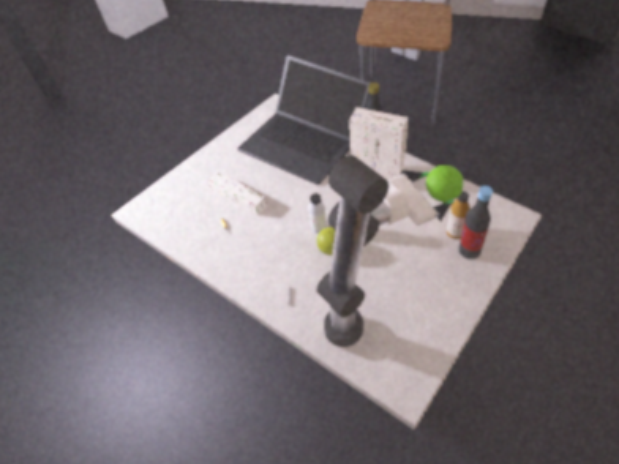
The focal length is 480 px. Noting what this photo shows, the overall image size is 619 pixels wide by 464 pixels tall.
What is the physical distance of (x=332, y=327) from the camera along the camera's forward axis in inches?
43.58

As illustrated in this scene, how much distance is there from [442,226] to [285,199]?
0.46 m

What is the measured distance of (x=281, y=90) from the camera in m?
1.61

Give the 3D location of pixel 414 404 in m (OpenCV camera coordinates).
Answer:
(0.222, 0.363, 1.015)

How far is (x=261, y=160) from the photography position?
1.51m

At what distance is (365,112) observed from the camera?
4.159 feet

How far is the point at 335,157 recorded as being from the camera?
4.860ft

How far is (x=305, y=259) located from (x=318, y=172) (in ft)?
1.00

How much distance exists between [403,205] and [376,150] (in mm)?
390

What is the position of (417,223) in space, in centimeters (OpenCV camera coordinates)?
(21.8, -1.8, 95.5)

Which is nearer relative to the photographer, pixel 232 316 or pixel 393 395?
pixel 393 395

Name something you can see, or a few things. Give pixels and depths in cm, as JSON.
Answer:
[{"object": "laptop", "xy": [308, 122], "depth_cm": 158.3}, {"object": "bottle", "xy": [476, 226], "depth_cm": 111.2}, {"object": "box", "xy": [379, 141], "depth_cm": 126.8}]

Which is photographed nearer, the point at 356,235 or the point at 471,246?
the point at 356,235

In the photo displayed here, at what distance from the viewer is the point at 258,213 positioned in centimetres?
137.9

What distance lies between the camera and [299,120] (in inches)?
63.00

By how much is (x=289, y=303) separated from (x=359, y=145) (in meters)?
0.46

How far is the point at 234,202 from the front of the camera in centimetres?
141.4

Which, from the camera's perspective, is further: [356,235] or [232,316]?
[232,316]
